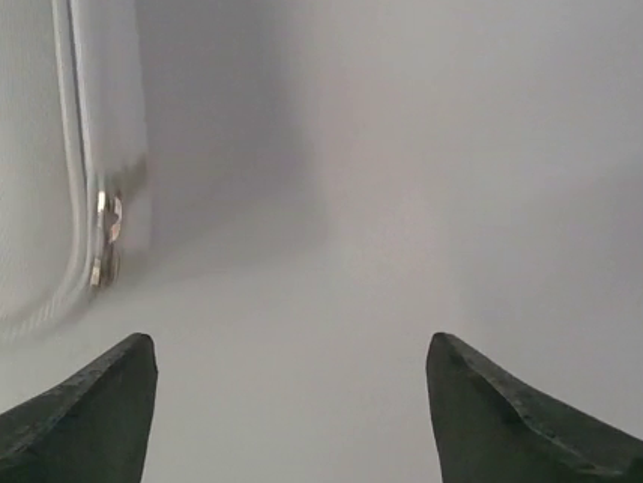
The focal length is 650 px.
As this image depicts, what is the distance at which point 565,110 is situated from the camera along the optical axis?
311 millimetres

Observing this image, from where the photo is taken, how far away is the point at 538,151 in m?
0.309

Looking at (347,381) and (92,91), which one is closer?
(92,91)

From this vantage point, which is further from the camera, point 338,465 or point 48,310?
point 338,465

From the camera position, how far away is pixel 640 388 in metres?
0.318

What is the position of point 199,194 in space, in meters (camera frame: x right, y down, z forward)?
(-0.055, -0.020, 0.287)

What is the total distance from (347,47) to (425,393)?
0.163 m

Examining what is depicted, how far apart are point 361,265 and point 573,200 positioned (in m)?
0.107

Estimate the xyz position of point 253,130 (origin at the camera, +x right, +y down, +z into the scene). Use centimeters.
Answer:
(-3.1, -4.9, 29.0)

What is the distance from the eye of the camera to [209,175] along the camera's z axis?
0.287 meters

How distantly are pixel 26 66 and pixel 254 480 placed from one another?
198mm

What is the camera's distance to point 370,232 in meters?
0.298

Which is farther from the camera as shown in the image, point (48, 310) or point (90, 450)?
point (48, 310)

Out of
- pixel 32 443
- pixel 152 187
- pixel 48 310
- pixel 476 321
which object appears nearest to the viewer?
pixel 32 443

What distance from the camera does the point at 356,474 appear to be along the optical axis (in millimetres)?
297

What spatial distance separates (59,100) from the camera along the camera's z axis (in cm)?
19.2

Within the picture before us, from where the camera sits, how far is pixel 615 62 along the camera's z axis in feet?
1.032

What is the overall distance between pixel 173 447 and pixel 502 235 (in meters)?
0.181

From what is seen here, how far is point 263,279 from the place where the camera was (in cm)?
29.1

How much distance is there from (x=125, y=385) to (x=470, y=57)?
24.1cm

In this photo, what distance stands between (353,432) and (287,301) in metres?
0.068

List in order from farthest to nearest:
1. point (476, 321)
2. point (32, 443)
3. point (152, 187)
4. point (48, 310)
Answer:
point (476, 321) > point (152, 187) > point (48, 310) > point (32, 443)

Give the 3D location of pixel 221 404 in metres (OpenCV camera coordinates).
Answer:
(-0.046, 0.074, 0.288)
